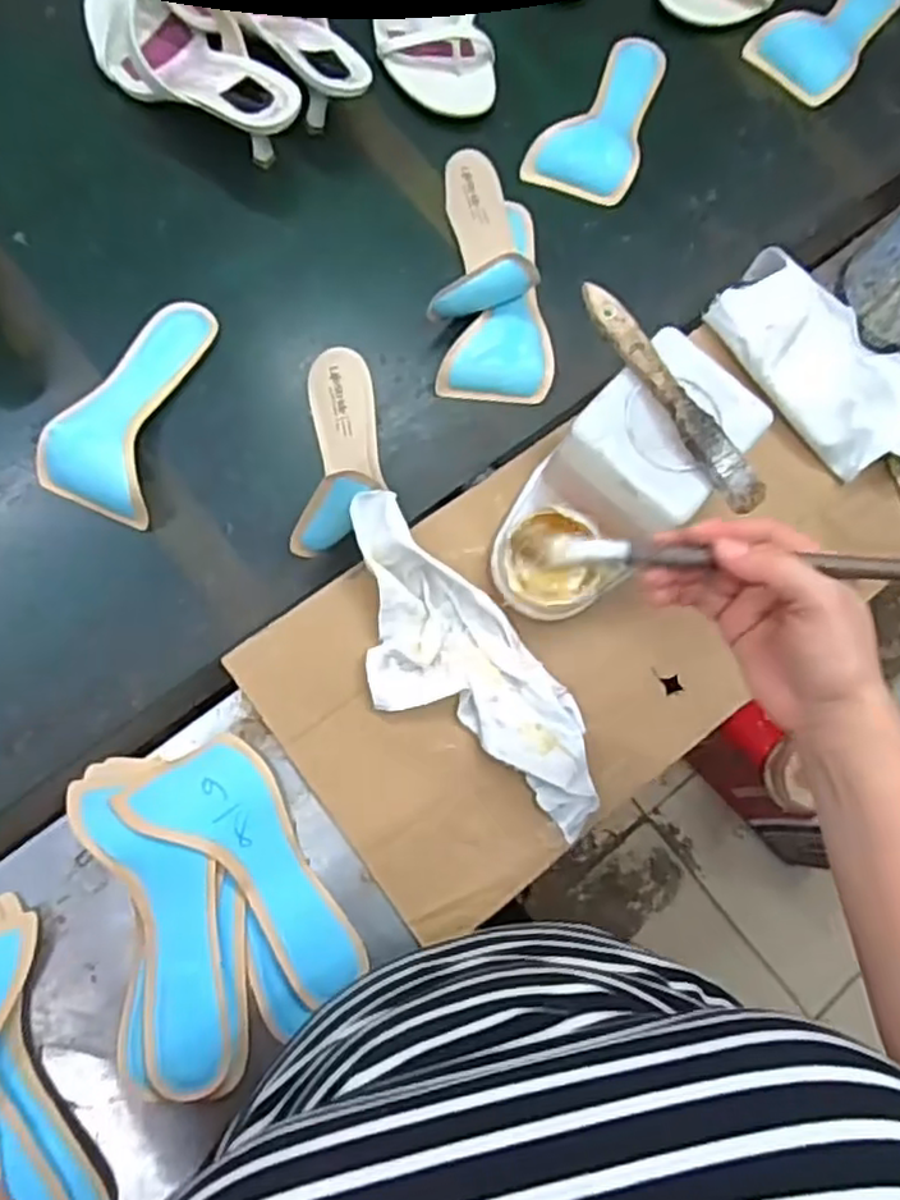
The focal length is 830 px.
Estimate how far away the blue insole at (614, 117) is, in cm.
74.1
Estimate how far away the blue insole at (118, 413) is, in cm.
63.1
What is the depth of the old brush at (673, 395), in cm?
52.8
